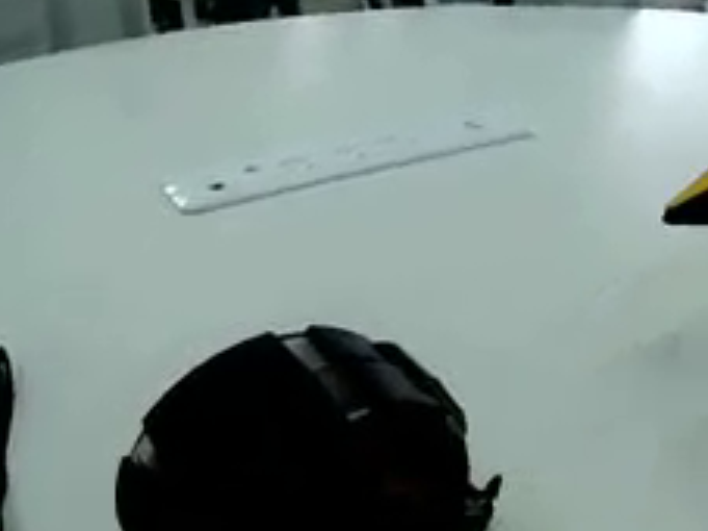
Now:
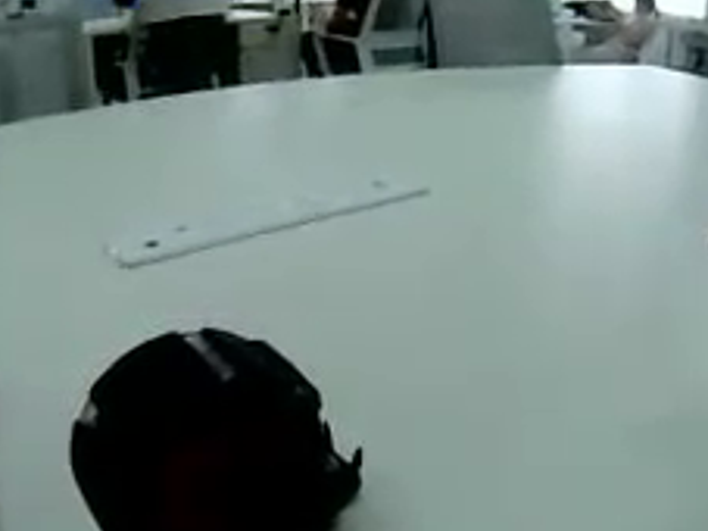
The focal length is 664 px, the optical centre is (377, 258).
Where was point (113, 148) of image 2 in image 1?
[168, 81]
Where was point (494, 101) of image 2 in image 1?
[563, 42]
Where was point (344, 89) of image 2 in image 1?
[408, 23]
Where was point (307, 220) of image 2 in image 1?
[392, 164]
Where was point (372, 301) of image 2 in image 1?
[477, 266]
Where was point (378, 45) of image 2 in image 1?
out of view
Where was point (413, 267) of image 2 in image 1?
[518, 225]
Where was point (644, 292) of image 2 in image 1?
out of view
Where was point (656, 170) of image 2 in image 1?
out of view
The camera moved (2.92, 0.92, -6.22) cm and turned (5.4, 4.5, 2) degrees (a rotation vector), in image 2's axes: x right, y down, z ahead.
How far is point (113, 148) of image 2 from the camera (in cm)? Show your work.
Same point in image 1: (168, 81)
Lens distortion: too large to triangulate
Estimated depth ≈ 72.5 cm
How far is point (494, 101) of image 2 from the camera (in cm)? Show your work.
Same point in image 1: (563, 42)
Lens distortion: too large to triangulate
Estimated depth ≈ 106.0 cm
